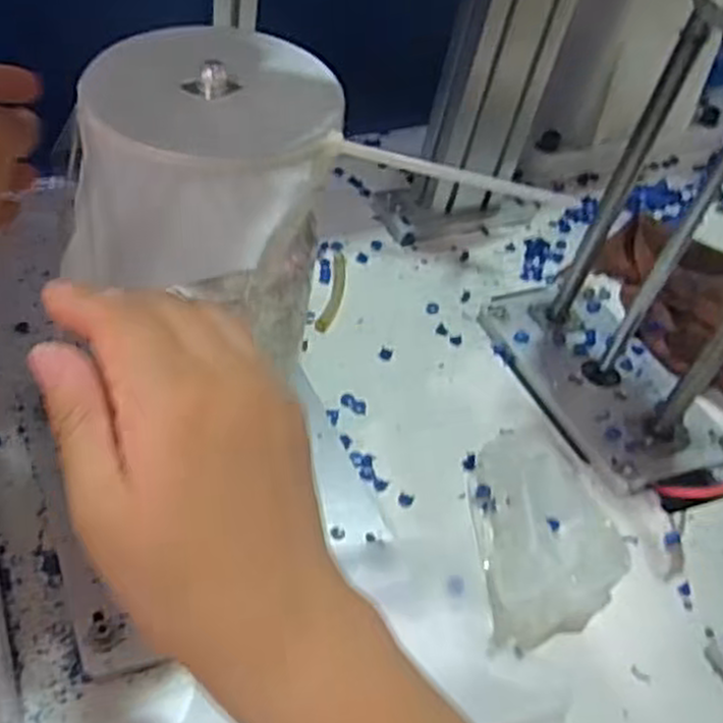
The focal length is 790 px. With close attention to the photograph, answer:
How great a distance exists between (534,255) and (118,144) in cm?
54.3

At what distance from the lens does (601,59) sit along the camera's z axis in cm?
81.8

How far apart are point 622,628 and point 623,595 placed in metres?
0.024

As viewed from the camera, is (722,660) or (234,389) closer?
(234,389)

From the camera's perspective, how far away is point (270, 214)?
0.979ft

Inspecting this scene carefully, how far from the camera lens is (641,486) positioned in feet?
1.950

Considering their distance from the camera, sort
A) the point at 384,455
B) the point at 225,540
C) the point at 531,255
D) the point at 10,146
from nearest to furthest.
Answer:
the point at 225,540 < the point at 10,146 < the point at 384,455 < the point at 531,255

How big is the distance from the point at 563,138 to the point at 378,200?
21.1 centimetres

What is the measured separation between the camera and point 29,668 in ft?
1.405

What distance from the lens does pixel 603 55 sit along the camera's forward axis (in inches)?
32.14

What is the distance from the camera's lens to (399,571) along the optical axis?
50.8 cm

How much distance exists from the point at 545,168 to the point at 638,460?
1.228 feet

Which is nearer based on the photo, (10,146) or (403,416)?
(10,146)

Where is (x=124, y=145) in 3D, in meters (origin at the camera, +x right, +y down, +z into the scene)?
(-0.092, -0.083, 0.297)

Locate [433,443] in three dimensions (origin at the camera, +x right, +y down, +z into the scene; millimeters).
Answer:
(49, 62, 600)

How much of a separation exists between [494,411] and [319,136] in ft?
1.170

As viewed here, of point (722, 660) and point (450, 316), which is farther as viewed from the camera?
point (450, 316)

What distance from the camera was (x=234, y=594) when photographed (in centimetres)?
21.0

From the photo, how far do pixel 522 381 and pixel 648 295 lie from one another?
0.362 ft

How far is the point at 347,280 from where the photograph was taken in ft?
2.329

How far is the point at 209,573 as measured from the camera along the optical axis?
20.8cm

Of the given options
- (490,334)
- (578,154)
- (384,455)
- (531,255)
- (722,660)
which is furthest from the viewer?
(578,154)

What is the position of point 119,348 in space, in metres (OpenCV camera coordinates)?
(-0.071, -0.004, 0.222)
